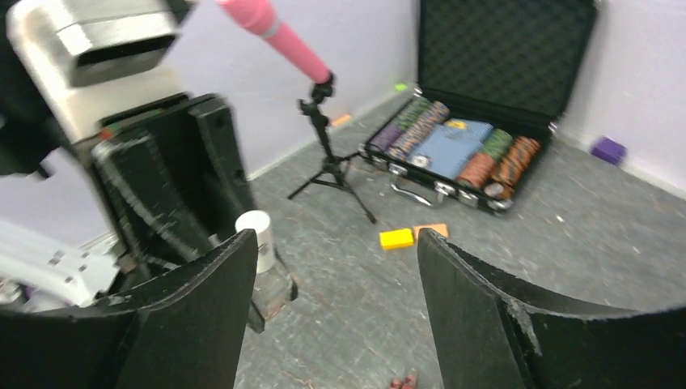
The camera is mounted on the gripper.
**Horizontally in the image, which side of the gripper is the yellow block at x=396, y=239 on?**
Right.

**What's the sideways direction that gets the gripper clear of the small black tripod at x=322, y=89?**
Right.

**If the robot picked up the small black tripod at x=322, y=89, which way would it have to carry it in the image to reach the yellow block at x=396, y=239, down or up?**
Down.

